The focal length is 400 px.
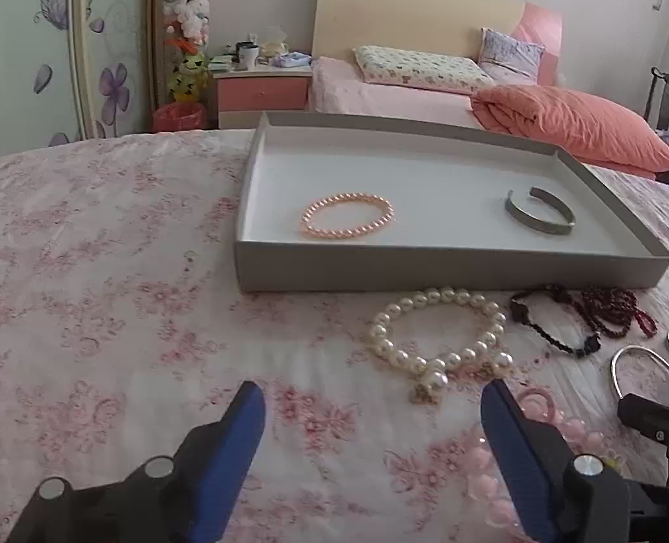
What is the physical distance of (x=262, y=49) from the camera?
69.82 inches

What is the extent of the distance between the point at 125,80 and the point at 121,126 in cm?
22.2

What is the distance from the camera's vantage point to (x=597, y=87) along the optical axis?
213.8cm

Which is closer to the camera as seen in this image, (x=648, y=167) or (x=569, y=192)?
(x=569, y=192)

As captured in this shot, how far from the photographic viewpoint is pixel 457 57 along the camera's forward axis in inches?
73.95

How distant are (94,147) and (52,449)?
1.106 feet

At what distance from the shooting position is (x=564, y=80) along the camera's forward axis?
2.08 meters

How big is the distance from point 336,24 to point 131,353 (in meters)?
2.07

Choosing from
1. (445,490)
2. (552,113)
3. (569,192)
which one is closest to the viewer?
(445,490)

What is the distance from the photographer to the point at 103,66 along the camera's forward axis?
1.25 meters

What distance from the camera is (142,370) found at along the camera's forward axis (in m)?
0.17

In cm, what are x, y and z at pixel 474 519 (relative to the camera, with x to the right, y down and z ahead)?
(5.4, 9.8, 12.9)

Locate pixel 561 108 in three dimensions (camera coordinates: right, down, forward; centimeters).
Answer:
(71.7, -54.2, 106.3)

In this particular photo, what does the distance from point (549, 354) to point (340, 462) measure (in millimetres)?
132

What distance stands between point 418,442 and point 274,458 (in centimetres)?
6.1

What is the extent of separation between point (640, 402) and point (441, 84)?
176.3cm

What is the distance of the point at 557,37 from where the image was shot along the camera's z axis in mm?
1850

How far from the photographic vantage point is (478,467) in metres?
0.14

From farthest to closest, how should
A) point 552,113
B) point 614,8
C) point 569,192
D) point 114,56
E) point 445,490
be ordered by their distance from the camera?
point 614,8, point 114,56, point 552,113, point 569,192, point 445,490

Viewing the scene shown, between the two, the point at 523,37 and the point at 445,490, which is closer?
the point at 445,490

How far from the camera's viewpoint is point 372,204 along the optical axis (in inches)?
11.56

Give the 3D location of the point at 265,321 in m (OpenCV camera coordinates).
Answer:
(-0.036, 0.026, 0.203)

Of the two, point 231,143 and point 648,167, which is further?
point 648,167
